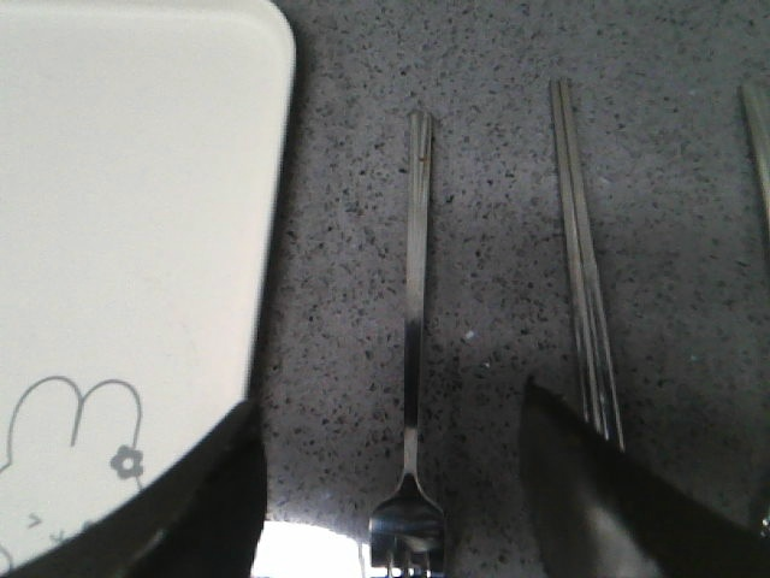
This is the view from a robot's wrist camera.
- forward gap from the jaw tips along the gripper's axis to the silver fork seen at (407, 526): 0.05 m.
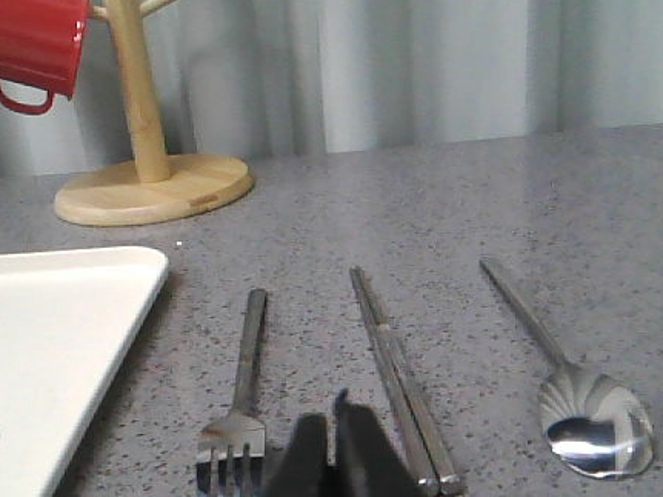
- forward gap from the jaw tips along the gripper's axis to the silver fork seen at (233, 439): 0.13 m.
